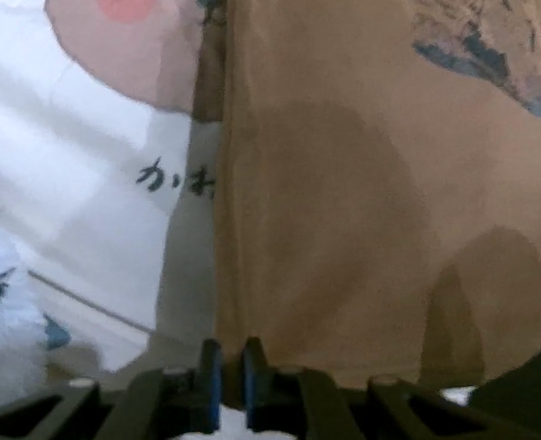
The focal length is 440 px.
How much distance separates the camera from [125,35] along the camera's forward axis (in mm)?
218

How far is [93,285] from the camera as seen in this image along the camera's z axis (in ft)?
0.650

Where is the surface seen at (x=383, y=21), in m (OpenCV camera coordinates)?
(0.081, -0.139, 0.280)

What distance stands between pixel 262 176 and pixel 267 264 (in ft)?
0.149

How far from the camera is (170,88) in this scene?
0.736ft

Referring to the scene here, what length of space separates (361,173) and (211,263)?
0.321ft

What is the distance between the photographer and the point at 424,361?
0.778 feet

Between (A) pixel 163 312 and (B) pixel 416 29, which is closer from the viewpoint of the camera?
(A) pixel 163 312

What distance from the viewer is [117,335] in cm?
20.0

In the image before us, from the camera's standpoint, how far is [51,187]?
0.193 m

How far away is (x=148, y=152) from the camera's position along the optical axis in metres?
0.215

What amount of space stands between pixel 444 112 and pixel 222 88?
151 millimetres

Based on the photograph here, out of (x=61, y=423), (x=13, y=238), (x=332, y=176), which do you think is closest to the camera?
(x=61, y=423)

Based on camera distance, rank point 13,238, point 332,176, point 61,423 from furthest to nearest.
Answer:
1. point 332,176
2. point 13,238
3. point 61,423

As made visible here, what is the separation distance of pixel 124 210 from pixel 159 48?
0.092 meters

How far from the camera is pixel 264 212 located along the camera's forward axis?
22.3 centimetres

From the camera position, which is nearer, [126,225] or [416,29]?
[126,225]

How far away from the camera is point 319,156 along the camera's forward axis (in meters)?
0.239

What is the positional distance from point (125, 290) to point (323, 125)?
140mm

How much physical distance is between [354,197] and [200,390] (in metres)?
0.163

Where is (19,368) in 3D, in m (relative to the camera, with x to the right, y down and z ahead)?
(-0.093, 0.055, 0.138)

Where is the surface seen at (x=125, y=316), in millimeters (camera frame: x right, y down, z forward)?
(-70, 47, 203)
